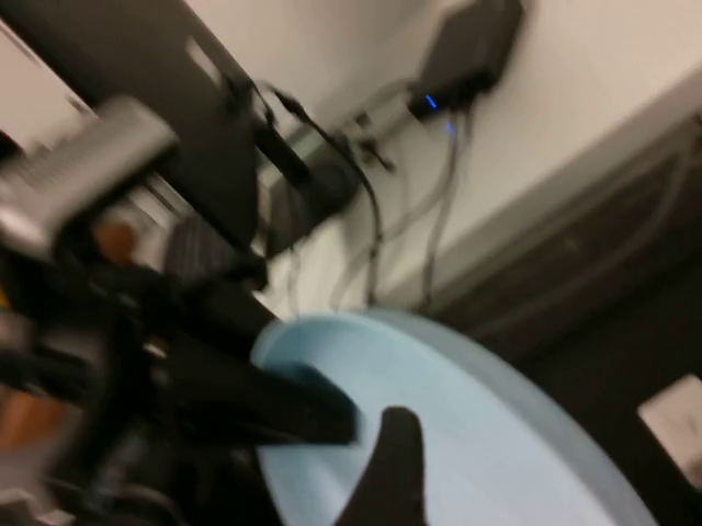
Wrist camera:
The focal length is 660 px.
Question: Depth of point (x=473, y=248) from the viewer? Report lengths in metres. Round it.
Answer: Point (x=473, y=248) sits about 0.63 metres away.

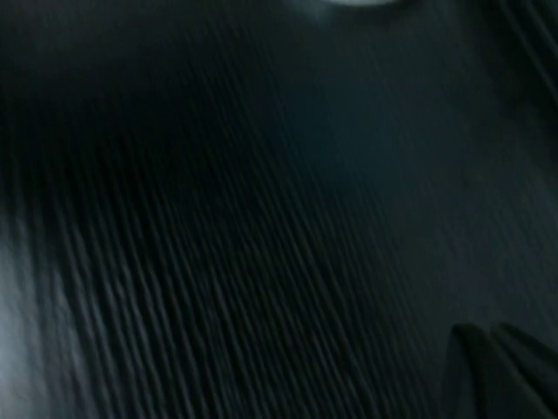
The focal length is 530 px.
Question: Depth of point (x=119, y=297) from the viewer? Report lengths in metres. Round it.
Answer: Point (x=119, y=297) sits about 0.21 metres away.

